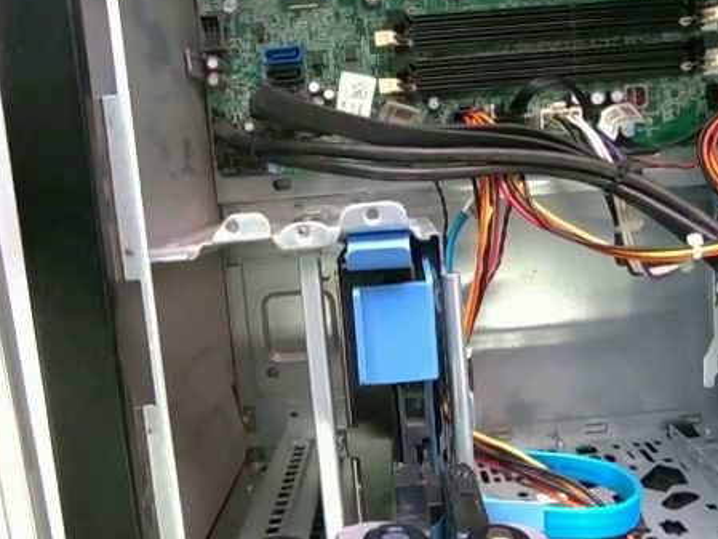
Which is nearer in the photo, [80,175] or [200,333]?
[80,175]

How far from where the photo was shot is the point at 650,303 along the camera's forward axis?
1.056 feet

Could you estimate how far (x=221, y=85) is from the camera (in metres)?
0.290

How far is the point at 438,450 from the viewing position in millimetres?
180

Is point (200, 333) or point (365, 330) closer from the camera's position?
point (365, 330)

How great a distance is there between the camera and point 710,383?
0.874 feet

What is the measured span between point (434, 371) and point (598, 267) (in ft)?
0.611

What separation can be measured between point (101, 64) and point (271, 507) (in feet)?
0.605

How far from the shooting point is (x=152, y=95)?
0.776ft

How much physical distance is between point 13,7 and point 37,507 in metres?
0.299

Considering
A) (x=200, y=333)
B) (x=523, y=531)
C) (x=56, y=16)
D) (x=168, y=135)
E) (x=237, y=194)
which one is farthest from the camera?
(x=237, y=194)

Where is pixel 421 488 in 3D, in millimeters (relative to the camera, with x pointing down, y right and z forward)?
(51, 15, 151)

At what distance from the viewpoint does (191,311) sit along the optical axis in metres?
0.268

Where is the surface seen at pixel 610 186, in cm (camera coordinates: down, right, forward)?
(-3.2, 9.7, 23.7)

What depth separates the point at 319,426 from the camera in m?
0.177

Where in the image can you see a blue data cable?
(597, 523)

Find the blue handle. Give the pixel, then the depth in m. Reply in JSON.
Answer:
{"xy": [395, 322], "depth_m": 0.167}

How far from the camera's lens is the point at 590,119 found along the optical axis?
0.278m

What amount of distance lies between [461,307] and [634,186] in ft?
0.336
